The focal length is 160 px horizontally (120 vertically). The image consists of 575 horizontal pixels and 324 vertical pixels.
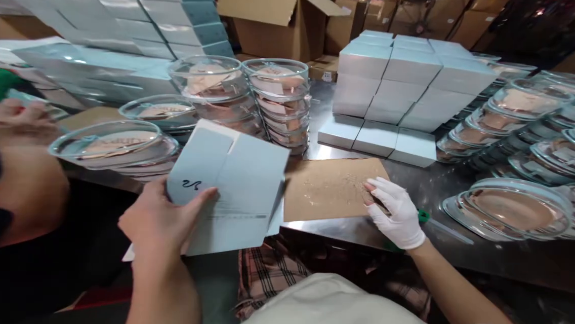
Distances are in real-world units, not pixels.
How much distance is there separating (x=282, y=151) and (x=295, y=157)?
0.567 ft

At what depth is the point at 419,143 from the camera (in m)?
0.48

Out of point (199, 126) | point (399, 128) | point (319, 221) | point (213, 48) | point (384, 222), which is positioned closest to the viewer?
point (384, 222)

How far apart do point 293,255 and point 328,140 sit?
53.3 cm

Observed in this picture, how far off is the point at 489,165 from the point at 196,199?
32.58 inches

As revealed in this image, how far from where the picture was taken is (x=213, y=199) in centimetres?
33.5

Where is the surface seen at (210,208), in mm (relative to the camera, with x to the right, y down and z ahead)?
(-134, 112, 334)

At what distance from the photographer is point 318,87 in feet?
3.38

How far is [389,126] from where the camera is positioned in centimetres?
55.1

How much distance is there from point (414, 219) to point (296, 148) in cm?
43.8

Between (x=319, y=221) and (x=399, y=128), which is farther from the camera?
(x=399, y=128)

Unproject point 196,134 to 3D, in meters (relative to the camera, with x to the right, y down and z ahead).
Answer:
(-0.149, -0.064, 0.320)

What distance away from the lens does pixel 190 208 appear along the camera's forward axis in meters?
0.28

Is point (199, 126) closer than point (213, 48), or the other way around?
point (199, 126)

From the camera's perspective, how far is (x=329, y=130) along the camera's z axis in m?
0.57

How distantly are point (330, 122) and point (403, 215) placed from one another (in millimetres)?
493

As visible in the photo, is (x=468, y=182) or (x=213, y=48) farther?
(x=213, y=48)

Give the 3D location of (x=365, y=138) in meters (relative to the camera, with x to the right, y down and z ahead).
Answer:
(0.272, -0.110, 0.519)

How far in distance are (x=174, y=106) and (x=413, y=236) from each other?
67.4cm

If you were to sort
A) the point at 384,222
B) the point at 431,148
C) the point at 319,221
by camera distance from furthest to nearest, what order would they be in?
the point at 431,148 → the point at 319,221 → the point at 384,222

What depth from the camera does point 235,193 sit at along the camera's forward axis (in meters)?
0.36

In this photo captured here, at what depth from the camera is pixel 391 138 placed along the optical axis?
1.666 feet

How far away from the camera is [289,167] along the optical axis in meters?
0.55
